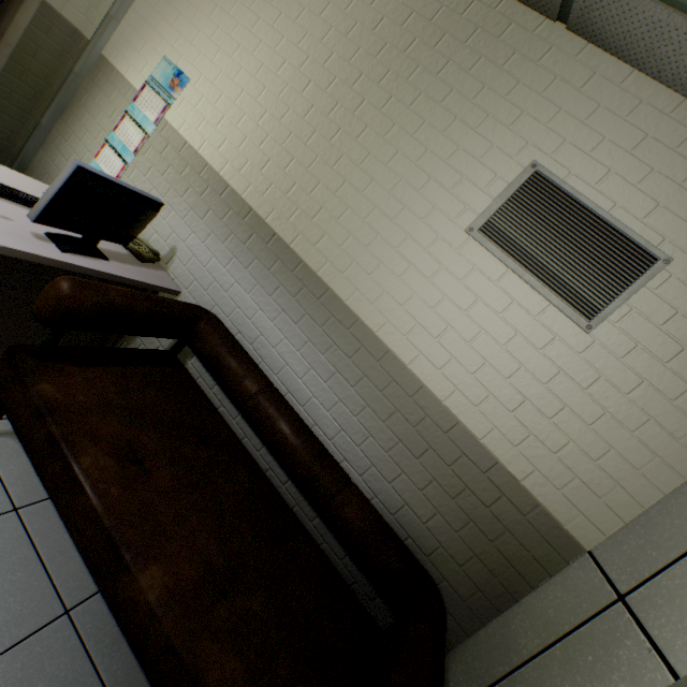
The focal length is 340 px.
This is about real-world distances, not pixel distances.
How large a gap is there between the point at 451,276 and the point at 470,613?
65.1 inches

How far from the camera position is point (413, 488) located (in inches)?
69.7

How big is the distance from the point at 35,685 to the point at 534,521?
6.66 ft

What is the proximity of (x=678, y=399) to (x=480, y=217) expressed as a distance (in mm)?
1170

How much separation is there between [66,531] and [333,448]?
51.4 inches

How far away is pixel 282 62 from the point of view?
2.15 meters

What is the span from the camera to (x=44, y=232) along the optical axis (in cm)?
167

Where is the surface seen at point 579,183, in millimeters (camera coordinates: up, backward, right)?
(752, -1609, 1104)

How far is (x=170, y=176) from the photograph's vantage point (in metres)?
2.39

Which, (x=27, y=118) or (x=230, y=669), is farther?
(x=27, y=118)

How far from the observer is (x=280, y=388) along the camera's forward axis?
204 cm

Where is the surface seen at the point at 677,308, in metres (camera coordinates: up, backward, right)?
(0.15, -1.47, 1.43)

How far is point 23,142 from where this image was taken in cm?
292

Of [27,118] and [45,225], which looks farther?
[27,118]

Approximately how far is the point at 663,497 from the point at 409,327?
1291 millimetres

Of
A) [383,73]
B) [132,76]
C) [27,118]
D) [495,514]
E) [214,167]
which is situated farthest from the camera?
[27,118]

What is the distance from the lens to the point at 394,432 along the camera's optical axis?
182 cm

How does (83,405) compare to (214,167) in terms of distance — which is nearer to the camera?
(83,405)

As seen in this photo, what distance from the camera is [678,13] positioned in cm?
130

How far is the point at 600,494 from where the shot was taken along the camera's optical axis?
152cm

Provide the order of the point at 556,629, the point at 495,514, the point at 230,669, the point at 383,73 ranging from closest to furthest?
1. the point at 230,669
2. the point at 556,629
3. the point at 495,514
4. the point at 383,73

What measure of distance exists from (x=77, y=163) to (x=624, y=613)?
268cm

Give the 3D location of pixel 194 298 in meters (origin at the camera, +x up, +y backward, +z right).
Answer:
(0.29, -2.27, -0.98)
